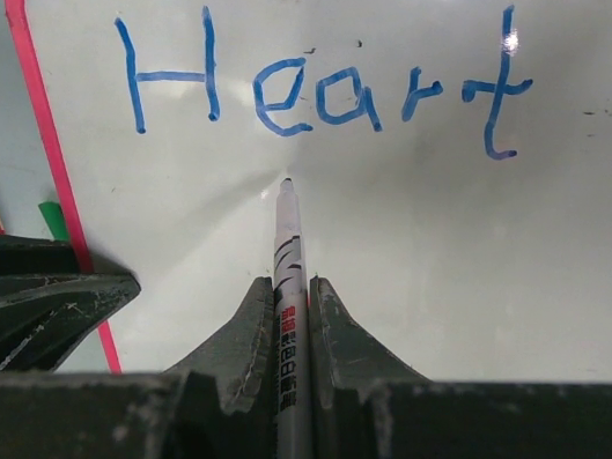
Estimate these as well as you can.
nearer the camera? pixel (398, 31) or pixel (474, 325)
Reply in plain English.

Measured from the camera, the closer of pixel (398, 31) and pixel (474, 325) is pixel (398, 31).

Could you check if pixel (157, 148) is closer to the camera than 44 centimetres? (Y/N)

Y

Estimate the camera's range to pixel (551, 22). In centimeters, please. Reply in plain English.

From the viewpoint of this photo, pixel (551, 22) is 16.0 centimetres away.

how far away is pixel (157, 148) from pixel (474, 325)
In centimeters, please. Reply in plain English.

The distance separating pixel (474, 325) and pixel (157, 148) is roughly 16.9 centimetres.

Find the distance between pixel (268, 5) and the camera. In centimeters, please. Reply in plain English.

The range from the camera to pixel (268, 5) is 15.4 centimetres.

